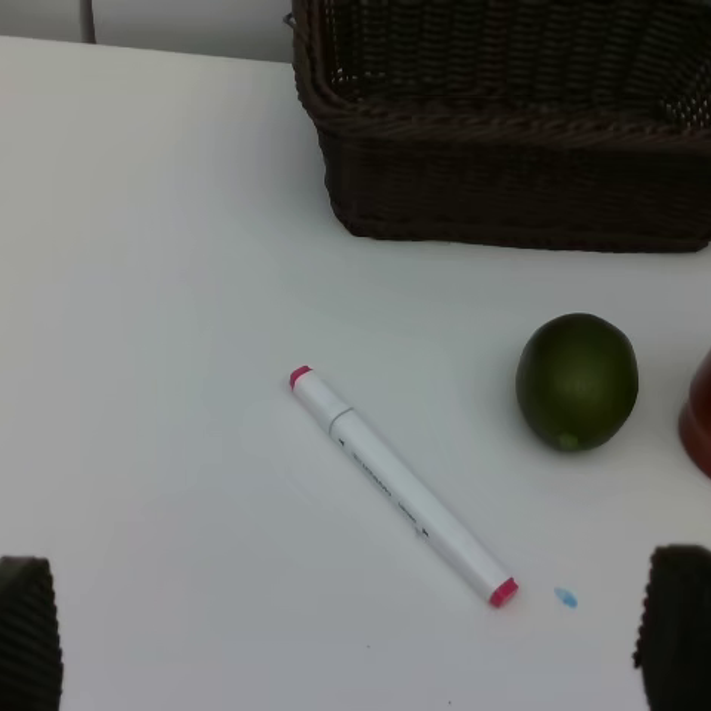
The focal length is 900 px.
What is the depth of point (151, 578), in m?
0.410
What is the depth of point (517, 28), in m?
0.630
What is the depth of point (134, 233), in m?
0.548
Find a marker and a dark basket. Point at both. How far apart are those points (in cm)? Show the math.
Marker: pixel (433, 522), depth ≈ 43.1 cm
Dark basket: pixel (556, 125), depth ≈ 46.6 cm
Difference across the image ≈ 20.9 cm
Depth difference = 46.6 - 43.1 = 3.5 cm
Distance = √(difference across the image² + depth difference²) = √(20.9² + 3.5²) = 21.2 cm
